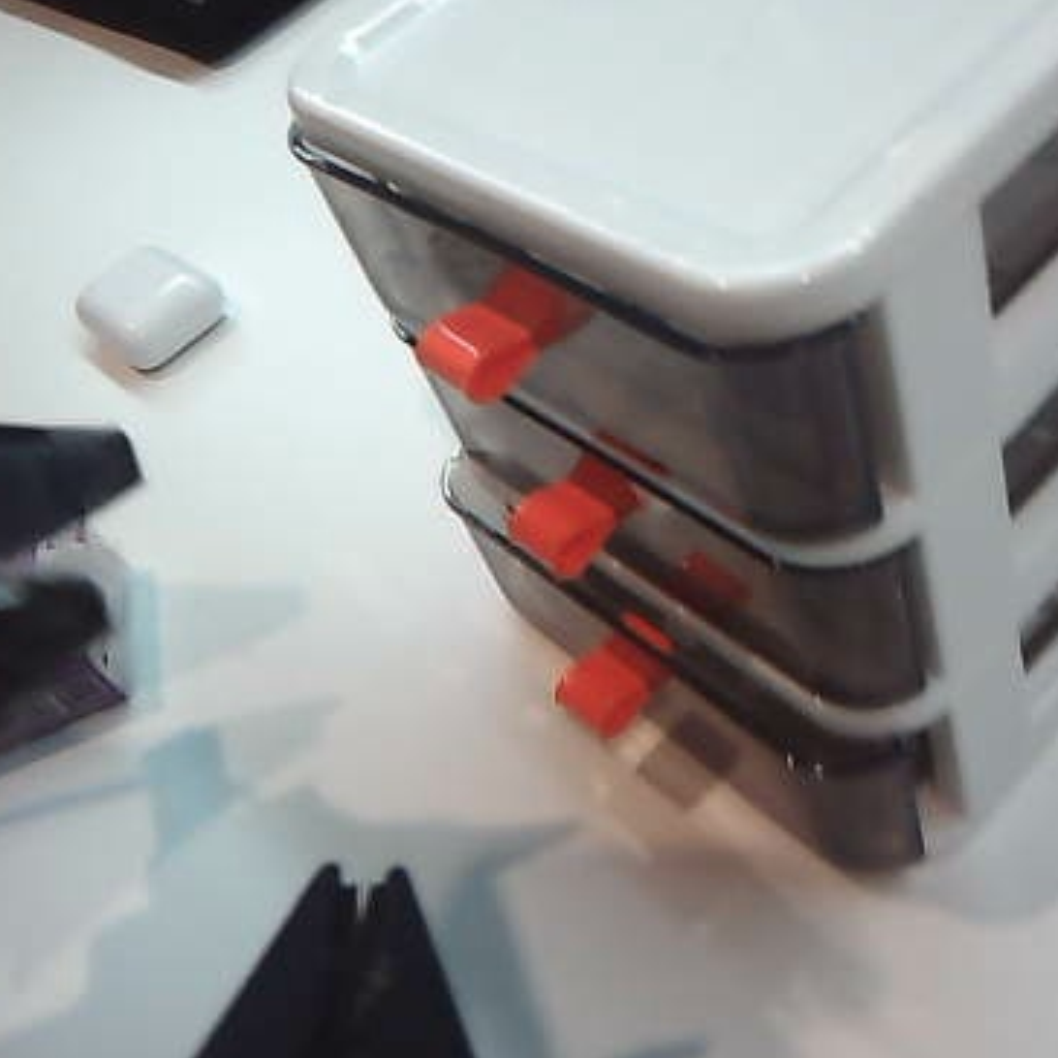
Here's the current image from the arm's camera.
Against the drawer at pixel (853, 207), is the small white rounded case at pixel (152, 306) positioned right or left in this shot?
left
Based on the photo, is the small white rounded case at pixel (152, 306) narrow enough to grip with fingers that open to 3 in?
yep
Is the drawer at pixel (853, 207) farther from the camera than the small white rounded case at pixel (152, 306)? Answer farther if so, closer if not.
closer
